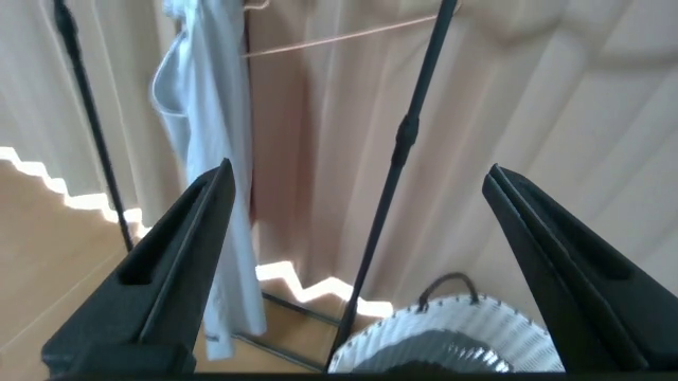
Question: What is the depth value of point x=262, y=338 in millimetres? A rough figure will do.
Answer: 1047 mm

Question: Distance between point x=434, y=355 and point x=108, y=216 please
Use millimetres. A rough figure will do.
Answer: 1215 mm

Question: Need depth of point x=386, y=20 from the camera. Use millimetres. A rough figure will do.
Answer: 659 mm

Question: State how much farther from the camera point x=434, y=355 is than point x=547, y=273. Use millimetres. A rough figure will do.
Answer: 742 mm

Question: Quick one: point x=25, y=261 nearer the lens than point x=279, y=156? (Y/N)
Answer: N

